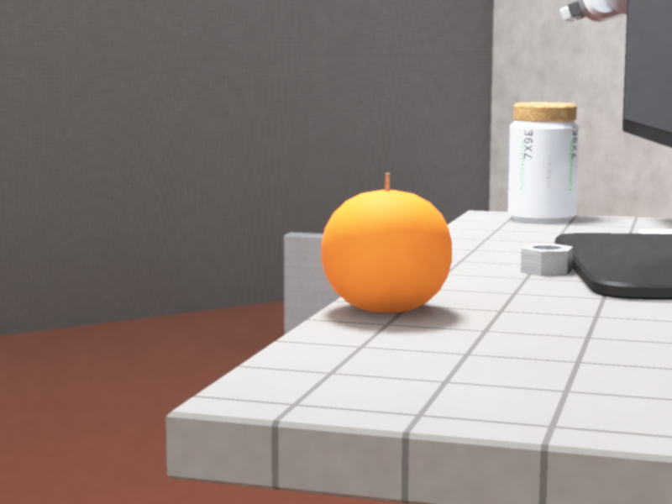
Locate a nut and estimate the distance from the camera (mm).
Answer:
(546, 259), 836 mm

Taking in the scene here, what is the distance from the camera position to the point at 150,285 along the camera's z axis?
168.89 inches

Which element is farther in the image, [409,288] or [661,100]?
[661,100]

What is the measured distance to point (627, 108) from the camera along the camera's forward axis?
1085 millimetres

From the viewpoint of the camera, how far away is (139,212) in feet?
13.880

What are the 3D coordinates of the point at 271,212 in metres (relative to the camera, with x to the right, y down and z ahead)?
(-0.235, -0.143, 4.515)

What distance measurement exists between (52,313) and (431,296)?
11.642ft

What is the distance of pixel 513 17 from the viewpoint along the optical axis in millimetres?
4851

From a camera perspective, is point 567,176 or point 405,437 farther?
point 567,176

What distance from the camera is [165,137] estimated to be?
4.243 meters

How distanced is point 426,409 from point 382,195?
0.670ft

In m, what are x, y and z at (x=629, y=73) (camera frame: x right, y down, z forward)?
(0.255, -0.155, 1.075)

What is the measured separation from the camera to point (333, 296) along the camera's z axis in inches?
153.31

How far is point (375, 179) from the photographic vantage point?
4.745 meters

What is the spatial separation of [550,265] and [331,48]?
12.473 ft

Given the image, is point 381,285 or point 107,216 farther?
point 107,216

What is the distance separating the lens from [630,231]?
41.25 inches

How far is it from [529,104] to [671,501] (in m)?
0.657
